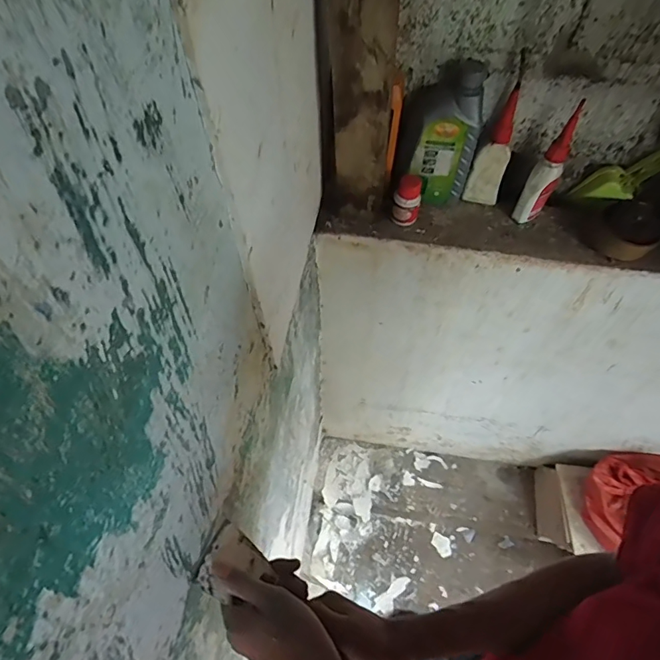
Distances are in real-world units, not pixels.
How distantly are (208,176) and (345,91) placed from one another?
0.998ft

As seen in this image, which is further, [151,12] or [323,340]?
[323,340]

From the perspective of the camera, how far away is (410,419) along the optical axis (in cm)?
127.0

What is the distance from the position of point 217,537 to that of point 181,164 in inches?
12.50

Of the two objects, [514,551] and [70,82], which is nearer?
[70,82]

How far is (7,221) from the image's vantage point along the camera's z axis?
0.155m

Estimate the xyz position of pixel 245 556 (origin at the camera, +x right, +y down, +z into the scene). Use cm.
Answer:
(-7.7, 20.6, 41.9)

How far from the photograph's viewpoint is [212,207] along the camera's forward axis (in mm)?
327

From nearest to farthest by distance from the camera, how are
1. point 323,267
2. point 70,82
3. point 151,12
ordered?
1. point 70,82
2. point 151,12
3. point 323,267

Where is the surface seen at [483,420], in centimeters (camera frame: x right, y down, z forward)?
(39.9, 23.6, 120.1)

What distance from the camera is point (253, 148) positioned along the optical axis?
0.370 metres

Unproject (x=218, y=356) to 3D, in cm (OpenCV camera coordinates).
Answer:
(-9.1, 2.2, 37.8)

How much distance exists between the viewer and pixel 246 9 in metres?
0.304

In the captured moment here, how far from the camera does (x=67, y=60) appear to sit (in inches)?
6.73

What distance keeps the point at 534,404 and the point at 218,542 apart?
2.909 ft

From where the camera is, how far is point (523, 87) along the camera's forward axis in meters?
0.621

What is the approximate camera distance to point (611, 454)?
1.242 m

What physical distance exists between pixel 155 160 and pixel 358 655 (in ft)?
1.393

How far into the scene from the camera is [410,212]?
70.7cm

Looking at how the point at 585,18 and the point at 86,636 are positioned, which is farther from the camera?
the point at 585,18

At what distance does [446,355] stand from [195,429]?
0.695m

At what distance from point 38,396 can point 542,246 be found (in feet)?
2.317

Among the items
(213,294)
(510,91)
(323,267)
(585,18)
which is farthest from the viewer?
(323,267)
